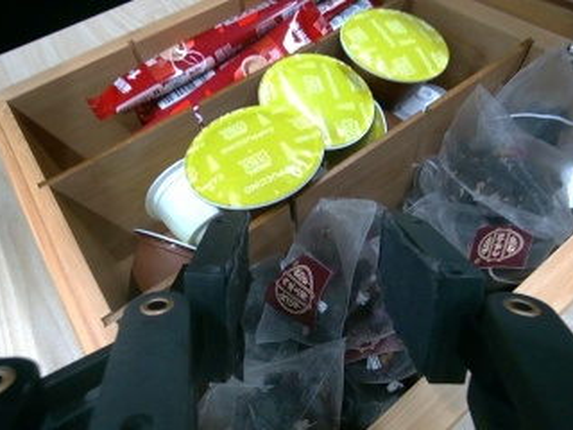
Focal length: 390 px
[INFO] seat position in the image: Seat not visible
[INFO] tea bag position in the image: (308, 276)
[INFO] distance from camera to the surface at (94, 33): 36.0 centimeters
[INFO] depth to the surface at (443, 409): 9.7 centimeters
